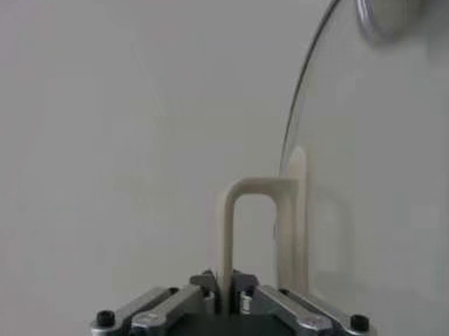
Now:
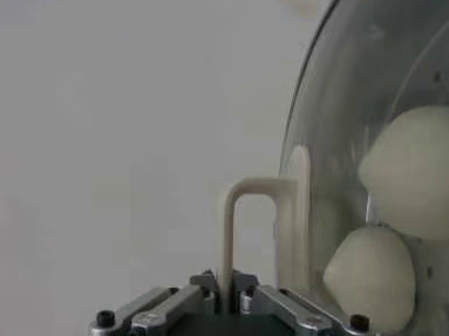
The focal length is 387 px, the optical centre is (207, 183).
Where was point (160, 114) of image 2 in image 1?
out of view
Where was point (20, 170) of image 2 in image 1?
out of view
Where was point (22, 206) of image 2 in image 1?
[110, 11]
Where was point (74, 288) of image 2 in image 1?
[157, 75]
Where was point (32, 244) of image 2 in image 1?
[120, 41]
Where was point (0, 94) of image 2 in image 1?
out of view
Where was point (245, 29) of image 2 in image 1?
out of view
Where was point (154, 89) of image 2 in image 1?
out of view
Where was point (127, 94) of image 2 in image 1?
out of view
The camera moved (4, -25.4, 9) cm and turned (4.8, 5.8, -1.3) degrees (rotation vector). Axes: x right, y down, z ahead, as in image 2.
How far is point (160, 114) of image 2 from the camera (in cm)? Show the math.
Match in image 1: out of view, so can't triangulate
Estimated depth ~ 54.0 cm
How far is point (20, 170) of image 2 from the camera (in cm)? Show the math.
Match in image 1: out of view, so can't triangulate
Estimated depth ~ 52.0 cm
